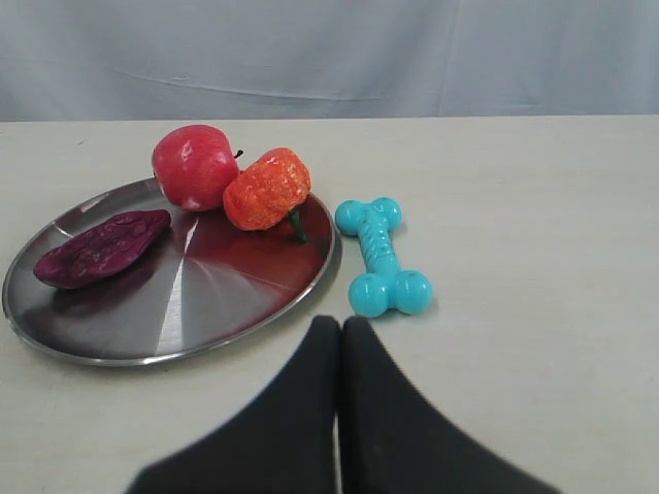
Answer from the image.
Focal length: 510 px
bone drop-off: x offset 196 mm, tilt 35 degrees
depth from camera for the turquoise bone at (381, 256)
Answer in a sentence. The distance from the camera to the turquoise bone at (381, 256) is 39.0 cm.
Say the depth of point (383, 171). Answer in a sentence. The distance between the lens and point (383, 171) is 55.7 cm.
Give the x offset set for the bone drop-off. 196 mm
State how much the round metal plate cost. The photo can't tell me what the plate cost.
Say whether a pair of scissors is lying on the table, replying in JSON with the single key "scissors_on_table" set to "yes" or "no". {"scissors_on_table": "no"}
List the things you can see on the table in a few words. metal plate, red apple, orange bumpy item, purple item, turquoise bone
